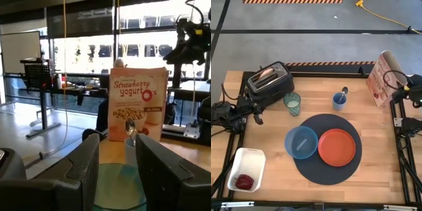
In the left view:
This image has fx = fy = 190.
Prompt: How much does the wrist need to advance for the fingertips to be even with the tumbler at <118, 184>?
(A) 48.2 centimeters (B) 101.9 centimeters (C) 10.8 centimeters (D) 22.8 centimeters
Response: C

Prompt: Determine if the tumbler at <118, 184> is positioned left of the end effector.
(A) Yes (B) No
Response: B

